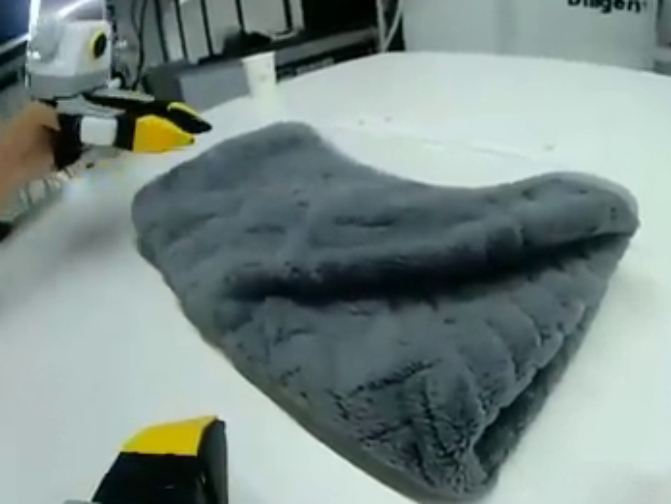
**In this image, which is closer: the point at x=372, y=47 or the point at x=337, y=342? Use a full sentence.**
Of the point at x=337, y=342 and the point at x=372, y=47, the one nearer the lens is the point at x=337, y=342.

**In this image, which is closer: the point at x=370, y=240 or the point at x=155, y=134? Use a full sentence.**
Of the point at x=155, y=134 and the point at x=370, y=240, the one nearer the lens is the point at x=370, y=240.

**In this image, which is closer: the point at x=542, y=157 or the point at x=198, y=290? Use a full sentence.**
Of the point at x=198, y=290 and the point at x=542, y=157, the one nearer the lens is the point at x=198, y=290.

